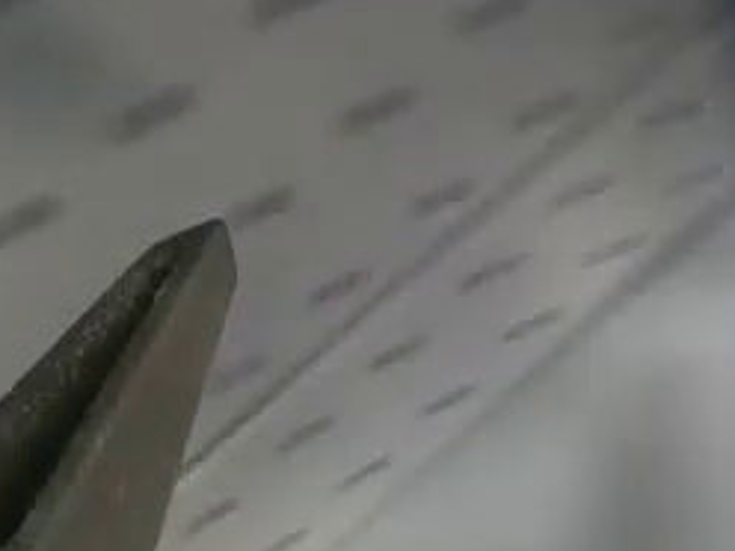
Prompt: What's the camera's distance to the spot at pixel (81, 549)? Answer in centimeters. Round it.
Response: The camera is 9 cm from the spot at pixel (81, 549).

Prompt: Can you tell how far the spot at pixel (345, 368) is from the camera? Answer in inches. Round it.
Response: The depth is 8 in.

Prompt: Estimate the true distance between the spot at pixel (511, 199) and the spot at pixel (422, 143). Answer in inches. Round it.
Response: My estimate is 1 in.

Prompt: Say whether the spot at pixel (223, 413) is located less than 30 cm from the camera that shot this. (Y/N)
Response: Y.

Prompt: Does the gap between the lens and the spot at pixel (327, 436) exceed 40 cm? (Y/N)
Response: N.

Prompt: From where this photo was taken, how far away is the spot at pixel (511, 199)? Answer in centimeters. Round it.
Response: Approximately 19 cm.

